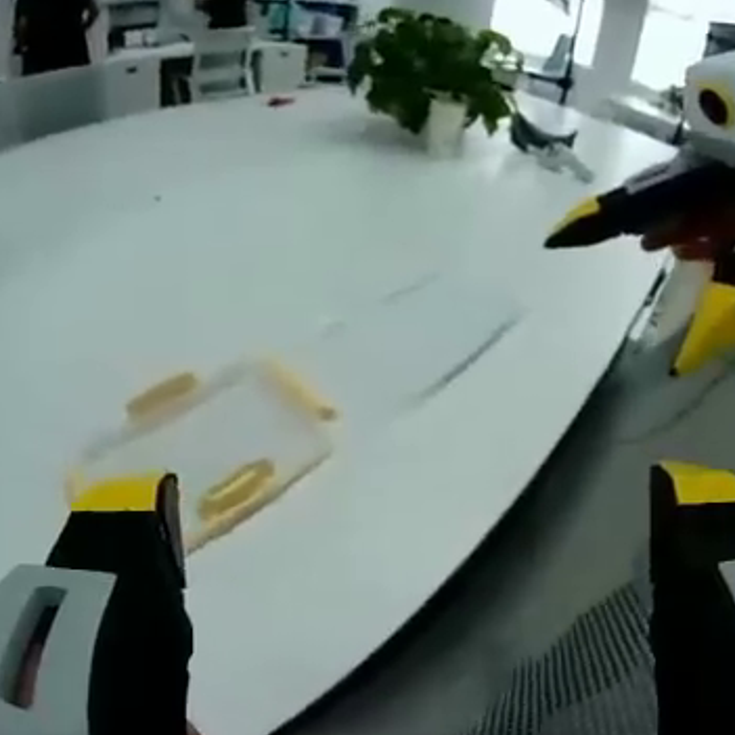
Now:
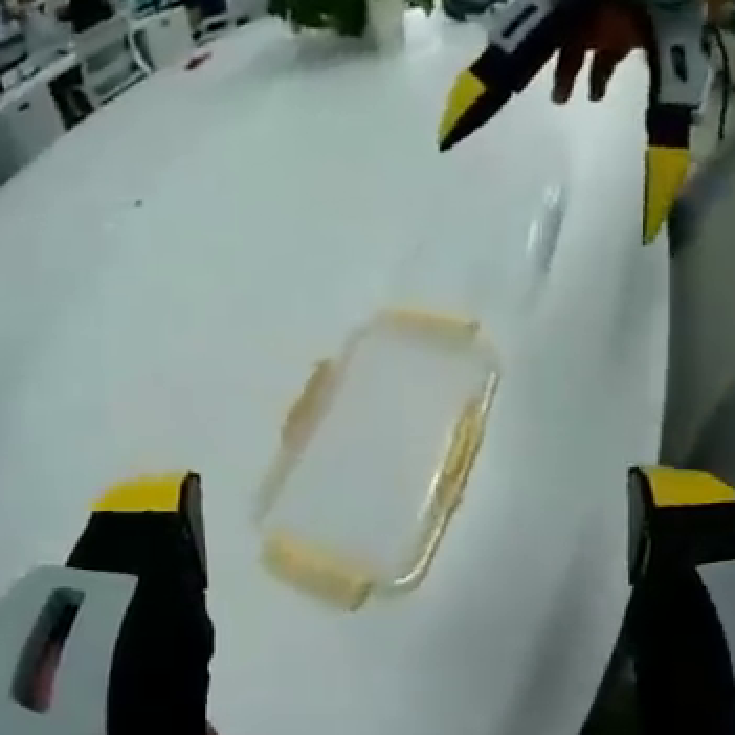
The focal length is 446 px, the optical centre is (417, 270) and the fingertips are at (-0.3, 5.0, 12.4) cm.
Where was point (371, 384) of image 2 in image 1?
[219, 413]
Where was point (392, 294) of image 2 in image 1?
[289, 353]
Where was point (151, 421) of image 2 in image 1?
[59, 360]
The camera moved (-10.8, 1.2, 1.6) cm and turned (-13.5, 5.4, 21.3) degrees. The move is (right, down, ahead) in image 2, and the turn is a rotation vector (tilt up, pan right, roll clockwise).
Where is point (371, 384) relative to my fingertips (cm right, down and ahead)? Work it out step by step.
Same point in image 1: (219, 413)
Lens distortion: too large to triangulate
Estimated depth: about 29.4 cm
Right of the camera: about -3.1 cm
Down from the camera: about 7.7 cm
Offset = (right, down, depth) - fingertips = (-3.1, 7.7, 29.4) - (-0.3, 5.0, 12.4) = (-2.8, 2.7, 17.0) cm
Between the fingers? no
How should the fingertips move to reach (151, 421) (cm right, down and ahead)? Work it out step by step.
Same point in image 1: (59, 360)
Lens distortion: too large to triangulate
Estimated depth: about 27.9 cm
Right of the camera: about -20.1 cm
Down from the camera: about 11.5 cm
Offset = (right, down, depth) - fingertips = (-20.1, 11.5, 27.9) - (-0.3, 5.0, 12.4) = (-19.8, 6.5, 15.5) cm
Between the fingers? no
